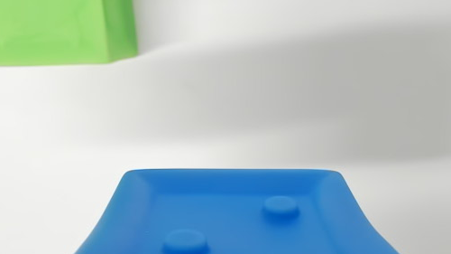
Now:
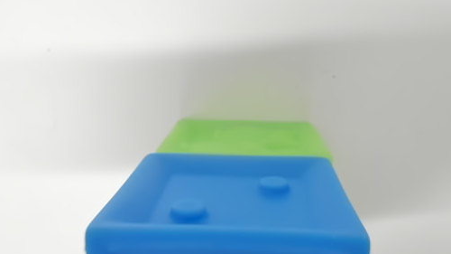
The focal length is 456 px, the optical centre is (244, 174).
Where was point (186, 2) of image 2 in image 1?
out of view
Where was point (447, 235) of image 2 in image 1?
[258, 40]
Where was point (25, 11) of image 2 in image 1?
out of view
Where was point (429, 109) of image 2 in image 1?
out of view
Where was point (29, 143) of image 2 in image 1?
out of view
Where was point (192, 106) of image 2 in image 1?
out of view
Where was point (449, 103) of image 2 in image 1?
out of view
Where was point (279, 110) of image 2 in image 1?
out of view
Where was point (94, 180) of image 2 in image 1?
out of view
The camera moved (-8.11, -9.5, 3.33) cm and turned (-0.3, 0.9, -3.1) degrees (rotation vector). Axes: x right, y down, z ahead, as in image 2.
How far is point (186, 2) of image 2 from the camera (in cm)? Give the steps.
Same point in image 1: out of view, so can't triangulate
Estimated depth ≈ 17.2 cm
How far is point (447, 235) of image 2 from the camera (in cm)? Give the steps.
Same point in image 1: (258, 40)
Lens distortion: small
Corrected for the turn = (258, 40) rotated by (0.3, -0.9, 3.1) degrees = (258, 38)
Shift in y = 38 − 235 = -197 px
Pixels from centre = 38 − 174 = -136 px
Depth = (focal length × move down − pixels from centre × move ahead) / shift = (456 × (-9.5) − (-136) × 3.33) / (-197) = (-4332 − (-452.88)) / (-197) = -3879.12 / (-197) = 19.7 cm
